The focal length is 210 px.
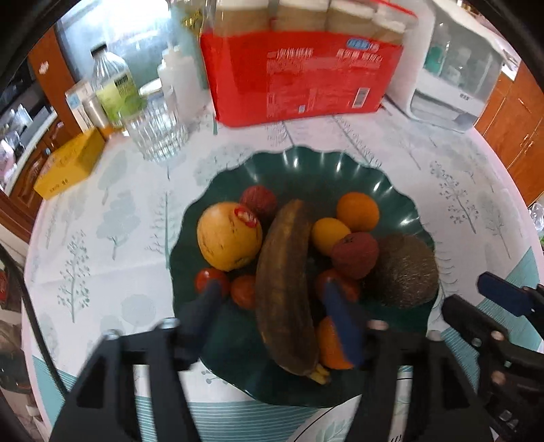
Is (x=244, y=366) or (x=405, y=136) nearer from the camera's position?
(x=244, y=366)

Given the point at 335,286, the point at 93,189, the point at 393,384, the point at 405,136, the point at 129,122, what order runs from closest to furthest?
1. the point at 393,384
2. the point at 335,286
3. the point at 129,122
4. the point at 93,189
5. the point at 405,136

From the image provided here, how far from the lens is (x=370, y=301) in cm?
15.4

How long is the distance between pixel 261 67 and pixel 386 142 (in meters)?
0.21

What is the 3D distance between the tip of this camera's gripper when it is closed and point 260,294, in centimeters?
1.0

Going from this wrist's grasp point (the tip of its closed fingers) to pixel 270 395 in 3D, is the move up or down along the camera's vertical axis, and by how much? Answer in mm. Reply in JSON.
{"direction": "down", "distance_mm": 82}

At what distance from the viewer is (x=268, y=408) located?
0.418ft

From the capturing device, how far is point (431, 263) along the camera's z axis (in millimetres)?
120

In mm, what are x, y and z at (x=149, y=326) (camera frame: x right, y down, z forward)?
(-115, 92, 159)

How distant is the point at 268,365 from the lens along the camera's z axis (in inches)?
5.29

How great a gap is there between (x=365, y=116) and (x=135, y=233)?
380mm

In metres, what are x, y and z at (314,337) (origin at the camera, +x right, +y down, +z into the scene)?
(0.029, 0.070, 0.122)

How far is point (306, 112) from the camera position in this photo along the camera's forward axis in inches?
10.62

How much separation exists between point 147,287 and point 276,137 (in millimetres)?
240

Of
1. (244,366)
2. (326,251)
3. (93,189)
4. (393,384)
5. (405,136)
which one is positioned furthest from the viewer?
(405,136)

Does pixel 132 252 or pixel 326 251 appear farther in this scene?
pixel 132 252

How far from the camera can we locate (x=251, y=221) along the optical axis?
0.499 feet

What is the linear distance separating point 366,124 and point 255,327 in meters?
0.32

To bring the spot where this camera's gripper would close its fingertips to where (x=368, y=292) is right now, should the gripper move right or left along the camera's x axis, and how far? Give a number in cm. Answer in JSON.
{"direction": "right", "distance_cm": 7.5}

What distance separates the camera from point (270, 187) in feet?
0.68

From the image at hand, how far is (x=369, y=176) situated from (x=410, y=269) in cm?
11.9

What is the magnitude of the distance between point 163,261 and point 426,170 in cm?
36.0

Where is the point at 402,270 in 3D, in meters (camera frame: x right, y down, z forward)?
(0.089, 0.027, 0.120)

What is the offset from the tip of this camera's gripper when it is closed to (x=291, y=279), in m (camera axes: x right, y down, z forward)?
(0.013, -0.005, -0.006)

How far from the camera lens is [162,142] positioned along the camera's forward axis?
0.25 metres

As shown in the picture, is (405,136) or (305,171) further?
(405,136)

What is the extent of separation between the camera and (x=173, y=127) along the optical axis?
24.6cm
